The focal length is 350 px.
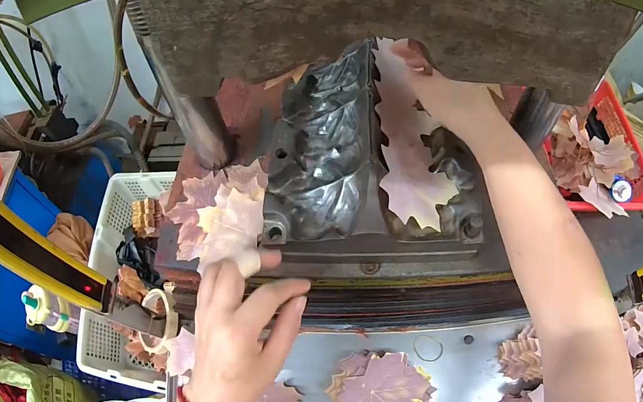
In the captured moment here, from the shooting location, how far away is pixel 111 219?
0.745m

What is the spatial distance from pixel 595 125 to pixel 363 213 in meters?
0.540

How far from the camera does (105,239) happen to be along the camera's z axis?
715 millimetres

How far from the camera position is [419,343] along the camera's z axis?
39.1 centimetres

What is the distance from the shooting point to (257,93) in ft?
1.514

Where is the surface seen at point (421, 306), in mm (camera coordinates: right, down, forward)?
(108, 121, 367)

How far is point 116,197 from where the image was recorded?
30.00 inches

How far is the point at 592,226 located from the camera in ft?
1.381

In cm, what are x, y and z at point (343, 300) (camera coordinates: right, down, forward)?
(2.2, 11.0, 37.1)

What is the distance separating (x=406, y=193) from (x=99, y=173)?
3.618 feet

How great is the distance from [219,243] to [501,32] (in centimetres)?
32.7

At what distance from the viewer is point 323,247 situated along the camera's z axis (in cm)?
31.5

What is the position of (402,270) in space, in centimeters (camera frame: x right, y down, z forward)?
(7.8, 6.9, 33.1)

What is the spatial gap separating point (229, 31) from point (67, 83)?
135.9cm

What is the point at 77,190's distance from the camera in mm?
955

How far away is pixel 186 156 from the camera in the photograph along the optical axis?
417 mm

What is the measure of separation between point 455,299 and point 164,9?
0.380 meters
